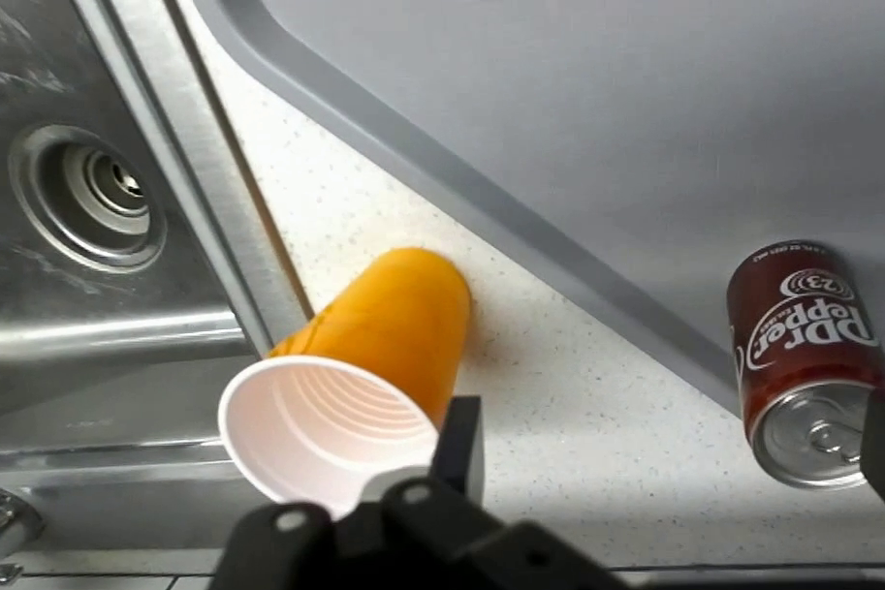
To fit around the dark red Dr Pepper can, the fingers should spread 5.2 cm.
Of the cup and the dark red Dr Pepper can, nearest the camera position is the dark red Dr Pepper can.
